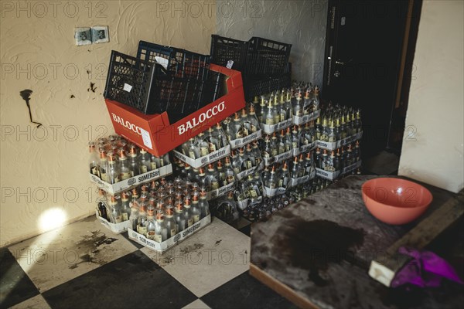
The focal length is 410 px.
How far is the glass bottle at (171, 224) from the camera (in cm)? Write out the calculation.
Endpoints: (170, 206), (172, 236)
Real size: about 20.1 cm
Size in pixels = sqrt((172 - 170)^2 + (236 - 206)^2) = 30 px
Depth = focal length * real size / size in pixels = 410 * 20.1 / 30 = 274.7 cm
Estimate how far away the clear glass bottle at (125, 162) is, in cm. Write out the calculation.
Endpoints: (121, 149), (126, 179)
Real size: about 21.1 cm
Size in pixels = sqrt((126 - 121)^2 + (179 - 149)^2) = 30 px
Depth = focal length * real size / size in pixels = 410 * 21.1 / 30 = 288.4 cm
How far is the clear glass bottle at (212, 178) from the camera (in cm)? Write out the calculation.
Endpoints: (209, 164), (214, 189)
Real size: about 20.5 cm
Size in pixels = sqrt((214 - 209)^2 + (189 - 164)^2) = 25 px
Depth = focal length * real size / size in pixels = 410 * 20.5 / 25 = 336.2 cm
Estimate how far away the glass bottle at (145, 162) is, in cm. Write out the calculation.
Endpoints: (142, 149), (143, 173)
Real size: about 17.4 cm
Size in pixels = sqrt((143 - 142)^2 + (173 - 149)^2) = 24 px
Depth = focal length * real size / size in pixels = 410 * 17.4 / 24 = 297.2 cm
